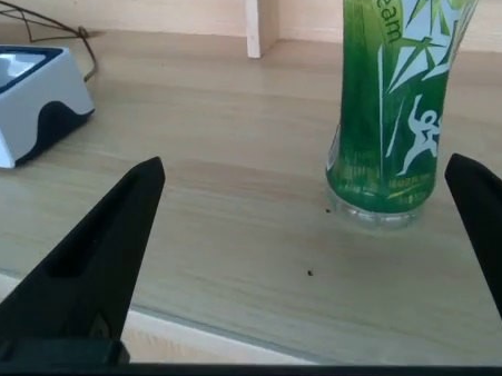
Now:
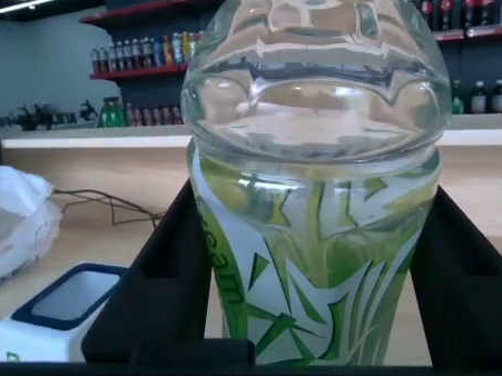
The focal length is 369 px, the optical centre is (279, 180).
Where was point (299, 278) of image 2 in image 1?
moved
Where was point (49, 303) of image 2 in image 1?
out of view
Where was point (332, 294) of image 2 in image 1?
moved
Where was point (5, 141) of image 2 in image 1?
out of view
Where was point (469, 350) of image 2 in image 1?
on the gripper
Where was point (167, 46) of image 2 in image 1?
out of view
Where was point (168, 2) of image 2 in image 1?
out of view
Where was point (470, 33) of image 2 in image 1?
out of view
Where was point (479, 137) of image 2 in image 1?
out of view
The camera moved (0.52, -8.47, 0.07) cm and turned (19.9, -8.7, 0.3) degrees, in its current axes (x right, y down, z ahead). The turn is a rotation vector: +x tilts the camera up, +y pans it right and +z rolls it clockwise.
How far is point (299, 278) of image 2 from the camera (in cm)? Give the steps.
In image 1: it moved, so can't triangulate
Depth ≈ 8.6 cm
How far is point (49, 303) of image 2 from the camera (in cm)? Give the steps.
In image 1: out of view, so can't triangulate
Depth ≈ 34.7 cm
